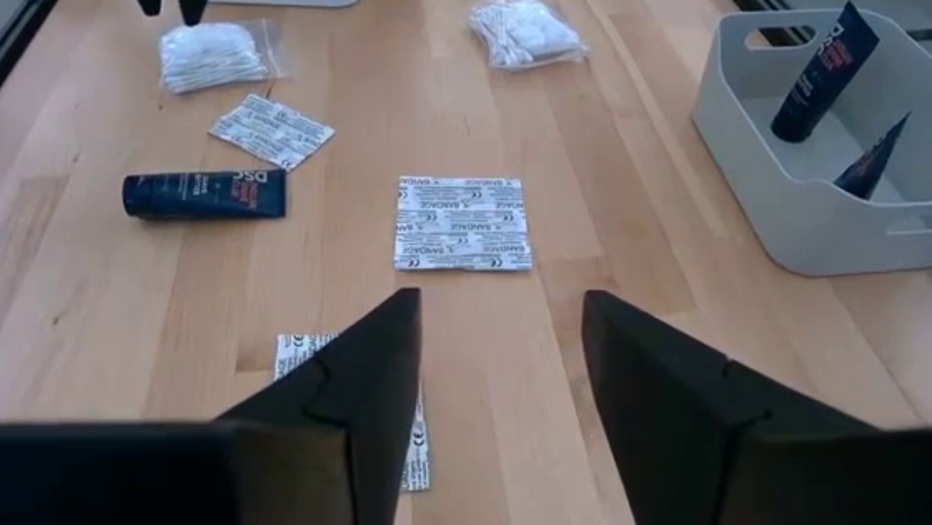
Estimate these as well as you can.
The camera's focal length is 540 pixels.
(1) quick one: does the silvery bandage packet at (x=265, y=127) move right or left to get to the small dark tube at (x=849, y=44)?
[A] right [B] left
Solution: [A]
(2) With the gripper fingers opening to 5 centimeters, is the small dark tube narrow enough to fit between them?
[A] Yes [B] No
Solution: [A]
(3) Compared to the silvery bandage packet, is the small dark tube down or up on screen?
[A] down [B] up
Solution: [B]
